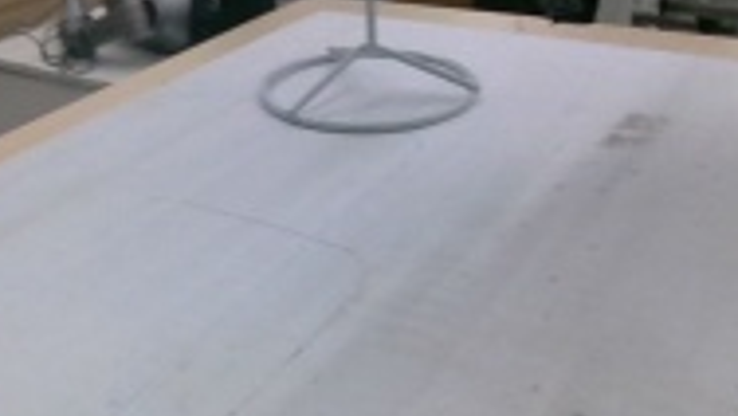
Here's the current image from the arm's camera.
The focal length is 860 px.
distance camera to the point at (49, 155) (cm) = 46.9
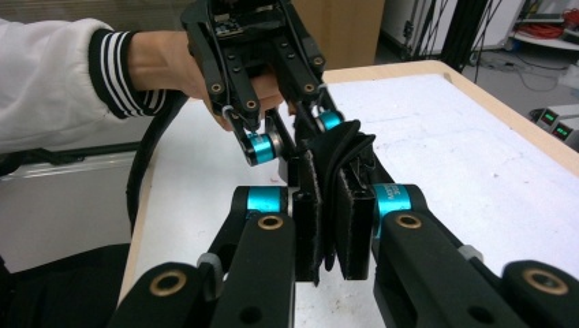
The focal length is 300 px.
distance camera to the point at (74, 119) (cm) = 27.9
